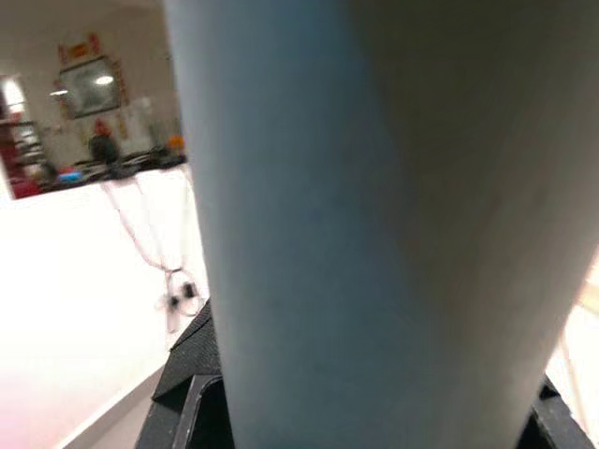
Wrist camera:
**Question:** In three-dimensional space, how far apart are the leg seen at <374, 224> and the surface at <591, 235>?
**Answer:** ~1.2 inches

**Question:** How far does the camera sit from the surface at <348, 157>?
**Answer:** ~1.9 inches

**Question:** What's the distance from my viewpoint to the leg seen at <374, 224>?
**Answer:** ~1.9 inches

